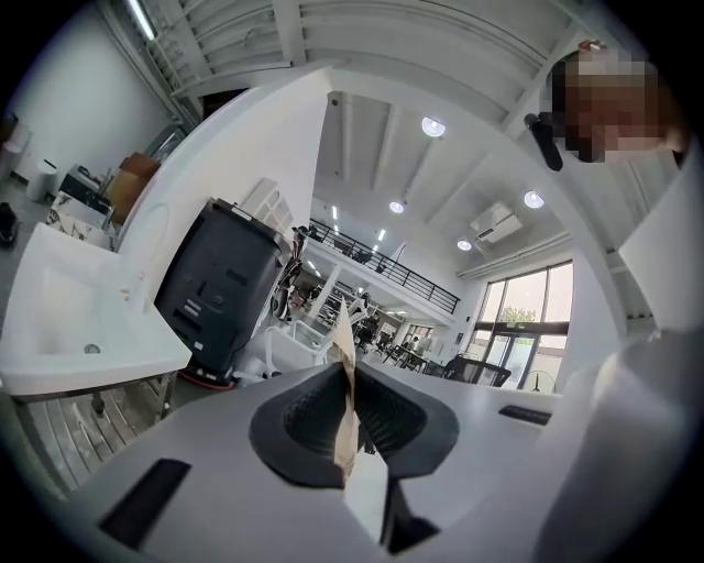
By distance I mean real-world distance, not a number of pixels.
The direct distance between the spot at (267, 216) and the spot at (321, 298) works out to 395 centimetres.
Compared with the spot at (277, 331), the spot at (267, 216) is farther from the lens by 137 centimetres.
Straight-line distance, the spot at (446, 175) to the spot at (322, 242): 491 centimetres.
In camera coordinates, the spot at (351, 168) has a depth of 567 centimetres.
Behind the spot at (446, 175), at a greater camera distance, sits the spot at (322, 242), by 229 centimetres.
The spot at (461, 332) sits 499 centimetres from the camera.
